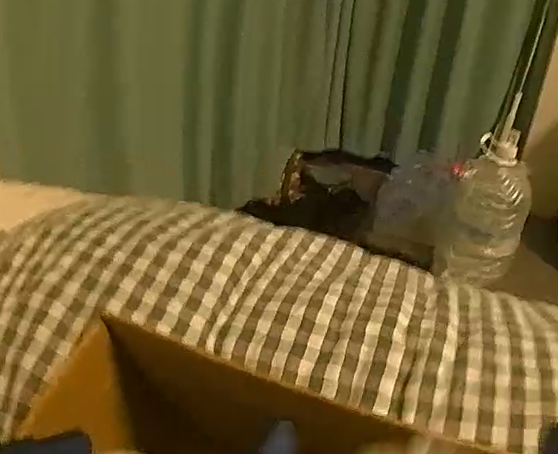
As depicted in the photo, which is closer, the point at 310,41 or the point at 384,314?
the point at 384,314

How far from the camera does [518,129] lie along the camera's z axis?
1883 millimetres

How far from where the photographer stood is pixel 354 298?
1.123 ft

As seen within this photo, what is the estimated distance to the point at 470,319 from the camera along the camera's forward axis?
322 mm

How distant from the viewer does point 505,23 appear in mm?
1747

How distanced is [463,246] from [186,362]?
1.427 metres

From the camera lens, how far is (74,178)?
1033 millimetres

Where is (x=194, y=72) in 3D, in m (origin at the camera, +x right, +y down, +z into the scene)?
(-0.239, -0.408, 1.312)

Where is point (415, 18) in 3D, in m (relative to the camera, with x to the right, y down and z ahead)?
(0.496, -0.846, 1.875)

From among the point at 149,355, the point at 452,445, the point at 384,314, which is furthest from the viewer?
the point at 384,314

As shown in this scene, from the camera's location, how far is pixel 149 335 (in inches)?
8.21

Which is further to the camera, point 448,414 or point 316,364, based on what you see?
point 316,364

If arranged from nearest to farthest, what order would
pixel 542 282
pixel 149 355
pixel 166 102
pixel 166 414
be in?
pixel 149 355 → pixel 166 414 → pixel 166 102 → pixel 542 282

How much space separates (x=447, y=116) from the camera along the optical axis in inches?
77.60

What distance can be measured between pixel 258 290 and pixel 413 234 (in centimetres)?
142.0

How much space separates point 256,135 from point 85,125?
76.5 centimetres

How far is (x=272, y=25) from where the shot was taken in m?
1.572

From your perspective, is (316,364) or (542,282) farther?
(542,282)

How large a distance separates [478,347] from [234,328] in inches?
6.11

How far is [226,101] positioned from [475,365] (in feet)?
4.395

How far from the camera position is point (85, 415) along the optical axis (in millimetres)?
219

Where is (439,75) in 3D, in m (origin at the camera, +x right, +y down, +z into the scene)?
(0.621, -0.632, 1.945)

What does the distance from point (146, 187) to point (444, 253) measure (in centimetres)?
93.4
